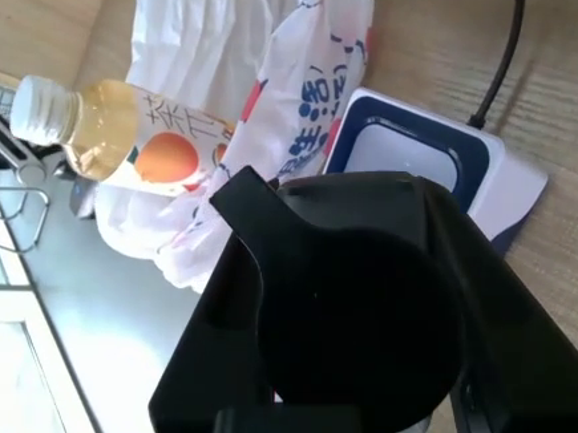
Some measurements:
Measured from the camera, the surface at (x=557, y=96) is 0.221 meters away.
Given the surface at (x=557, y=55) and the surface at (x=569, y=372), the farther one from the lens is the surface at (x=557, y=55).
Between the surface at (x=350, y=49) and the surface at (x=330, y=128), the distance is 0.051 meters.
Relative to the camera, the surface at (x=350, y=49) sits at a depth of 0.278 meters.
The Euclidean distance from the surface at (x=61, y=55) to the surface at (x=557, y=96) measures 0.716 meters.
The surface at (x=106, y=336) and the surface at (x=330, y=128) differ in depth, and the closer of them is the surface at (x=330, y=128).
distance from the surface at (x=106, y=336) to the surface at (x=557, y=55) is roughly 2.074 meters
